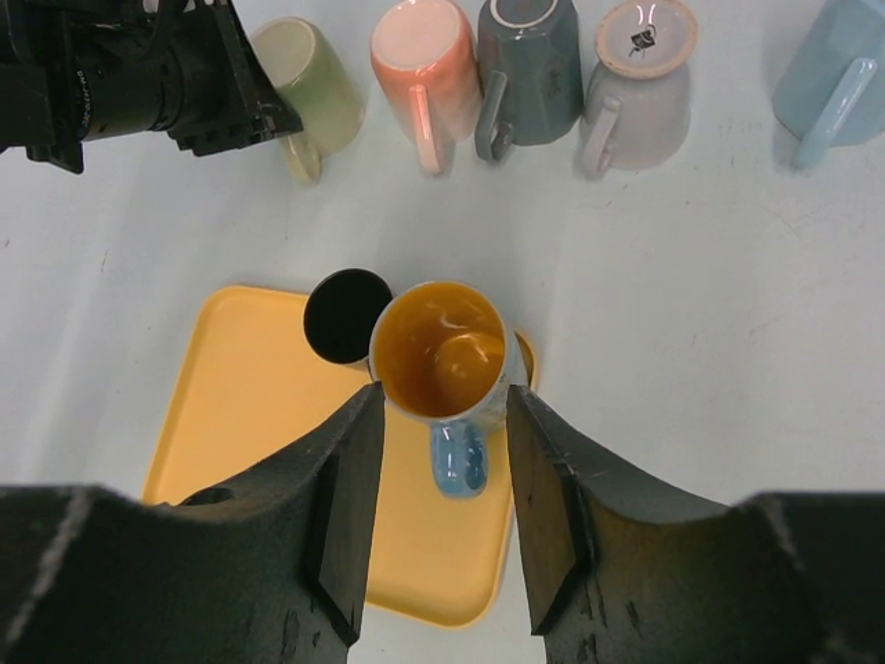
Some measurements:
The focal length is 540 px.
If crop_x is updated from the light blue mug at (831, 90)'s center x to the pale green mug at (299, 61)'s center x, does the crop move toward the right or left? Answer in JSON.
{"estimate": "left"}
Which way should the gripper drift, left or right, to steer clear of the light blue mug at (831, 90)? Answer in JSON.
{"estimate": "left"}
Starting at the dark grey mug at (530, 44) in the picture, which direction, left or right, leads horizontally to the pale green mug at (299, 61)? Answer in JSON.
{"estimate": "left"}
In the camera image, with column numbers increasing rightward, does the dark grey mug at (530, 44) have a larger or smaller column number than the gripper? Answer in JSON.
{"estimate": "larger"}
